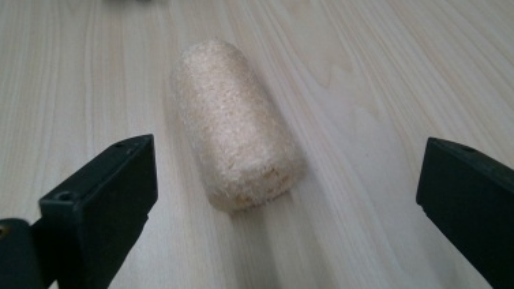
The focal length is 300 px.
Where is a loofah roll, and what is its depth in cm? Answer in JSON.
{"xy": [246, 149], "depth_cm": 12.2}
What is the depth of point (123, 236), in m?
0.07
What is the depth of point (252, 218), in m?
0.15
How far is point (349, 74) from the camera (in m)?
0.20
